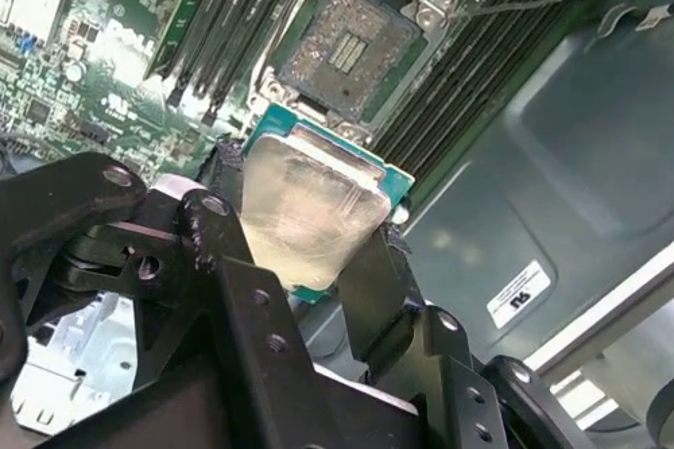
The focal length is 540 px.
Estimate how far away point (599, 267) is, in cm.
19.4
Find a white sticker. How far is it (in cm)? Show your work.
Location: (531, 281)
Endpoints: (493, 319), (544, 271)
Apparent size = sqrt((544 - 493)**2 + (319 - 271)**2) = 70 px
Actual size ~ 3.0 cm
Distance = focal length * actual size / apparent size = 540 * 3.0 / 70 = 23.1 cm
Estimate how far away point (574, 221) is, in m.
0.216
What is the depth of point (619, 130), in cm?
21.9
